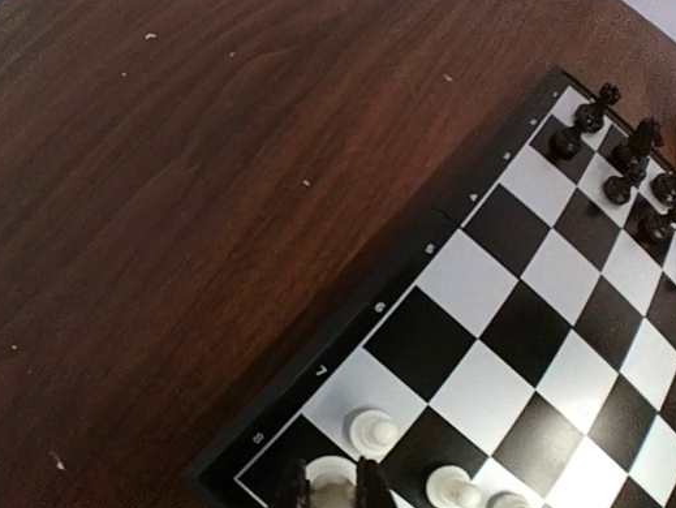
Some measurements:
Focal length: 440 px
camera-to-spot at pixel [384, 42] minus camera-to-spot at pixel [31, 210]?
It's 6.0 centimetres deeper.
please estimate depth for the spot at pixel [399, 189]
The camera is 19.6 centimetres from the spot at pixel [399, 189].
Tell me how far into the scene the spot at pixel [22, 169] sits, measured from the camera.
It's 17.8 centimetres away.
